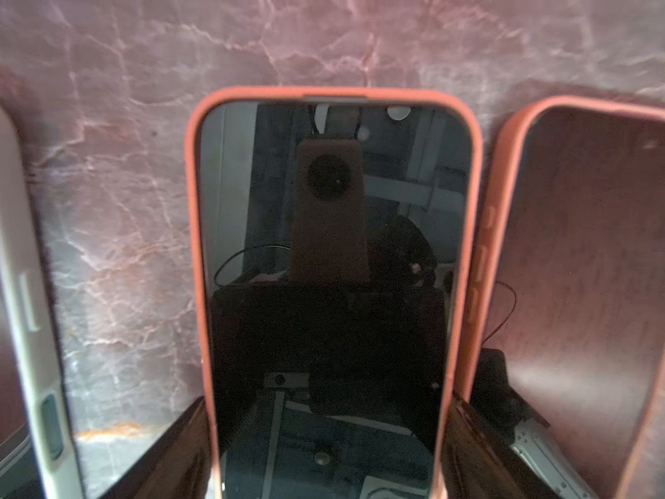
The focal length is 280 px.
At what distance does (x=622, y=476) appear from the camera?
0.118m

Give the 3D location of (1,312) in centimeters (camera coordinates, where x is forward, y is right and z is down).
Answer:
(8.2, -10.1, 1.8)

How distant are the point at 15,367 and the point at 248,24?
0.122 metres

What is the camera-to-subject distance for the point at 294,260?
0.271 feet

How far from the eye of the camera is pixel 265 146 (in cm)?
7.8

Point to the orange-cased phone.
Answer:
(332,217)

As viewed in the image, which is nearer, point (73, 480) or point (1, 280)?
point (1, 280)

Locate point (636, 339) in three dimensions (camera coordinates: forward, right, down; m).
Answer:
(0.107, 0.113, 0.031)

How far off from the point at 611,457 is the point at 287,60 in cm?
18.6

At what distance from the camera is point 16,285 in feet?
0.257

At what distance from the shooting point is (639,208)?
0.316ft

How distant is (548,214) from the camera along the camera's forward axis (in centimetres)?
9.4

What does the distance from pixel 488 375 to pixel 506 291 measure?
3.0 cm

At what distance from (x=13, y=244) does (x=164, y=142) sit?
5.0cm

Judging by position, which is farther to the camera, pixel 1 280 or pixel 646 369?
pixel 646 369

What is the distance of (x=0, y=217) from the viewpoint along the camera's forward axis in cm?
7.4

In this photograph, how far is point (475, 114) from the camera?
0.305 feet
